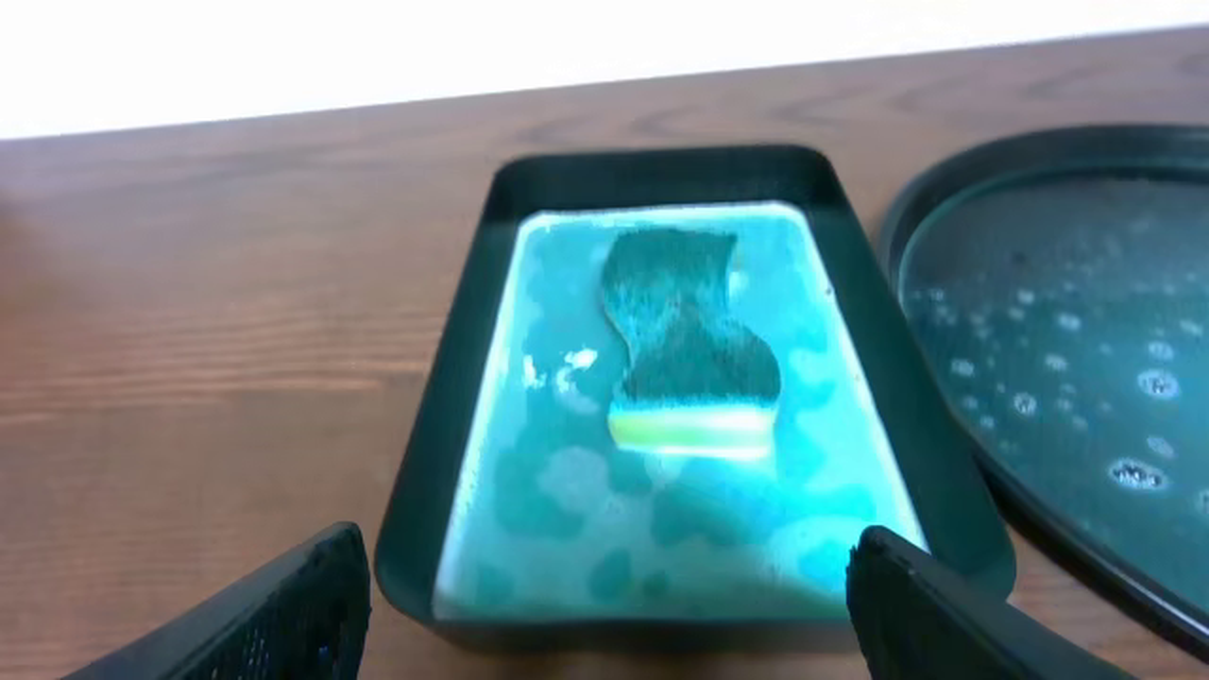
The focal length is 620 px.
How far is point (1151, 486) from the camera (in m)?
0.220
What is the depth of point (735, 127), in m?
0.458
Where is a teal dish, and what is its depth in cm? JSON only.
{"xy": [454, 378], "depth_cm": 26.2}
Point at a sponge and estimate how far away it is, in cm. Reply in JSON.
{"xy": [688, 342], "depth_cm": 25.0}
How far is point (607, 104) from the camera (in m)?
0.500
